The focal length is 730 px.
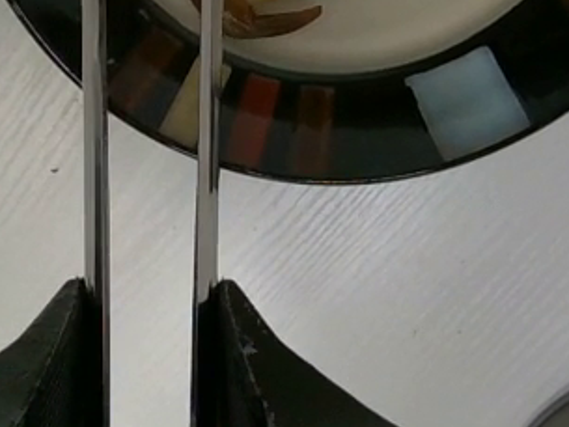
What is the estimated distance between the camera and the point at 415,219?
263 mm

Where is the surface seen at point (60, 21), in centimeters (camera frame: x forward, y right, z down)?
(20.3, -6.5, -5.6)

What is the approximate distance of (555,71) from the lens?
0.744ft

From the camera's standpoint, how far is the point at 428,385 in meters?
0.286

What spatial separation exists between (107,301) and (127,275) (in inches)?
0.48

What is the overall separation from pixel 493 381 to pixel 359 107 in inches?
4.91

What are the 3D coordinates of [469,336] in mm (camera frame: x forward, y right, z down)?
(281, 66, 45)

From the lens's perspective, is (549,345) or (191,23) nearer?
(191,23)

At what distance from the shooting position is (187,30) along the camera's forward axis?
21.8 cm

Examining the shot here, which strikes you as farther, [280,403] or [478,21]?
[478,21]

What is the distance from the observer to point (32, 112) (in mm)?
234

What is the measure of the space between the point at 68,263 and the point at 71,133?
0.157 feet

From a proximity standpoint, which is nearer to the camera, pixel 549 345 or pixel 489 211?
pixel 489 211

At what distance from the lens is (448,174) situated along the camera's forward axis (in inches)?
10.17

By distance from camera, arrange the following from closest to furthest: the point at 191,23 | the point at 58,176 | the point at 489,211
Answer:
the point at 191,23 → the point at 58,176 → the point at 489,211

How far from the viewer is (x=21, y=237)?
0.248 m

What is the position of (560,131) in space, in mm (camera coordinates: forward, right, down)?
(258, 90, -28)

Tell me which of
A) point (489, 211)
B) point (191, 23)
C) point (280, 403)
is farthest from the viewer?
point (489, 211)

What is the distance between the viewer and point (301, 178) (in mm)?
225

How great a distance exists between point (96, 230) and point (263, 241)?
0.059 m

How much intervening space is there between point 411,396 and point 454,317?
35 millimetres

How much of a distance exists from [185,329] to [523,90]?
13.8 centimetres

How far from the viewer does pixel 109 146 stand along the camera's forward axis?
24.1 centimetres
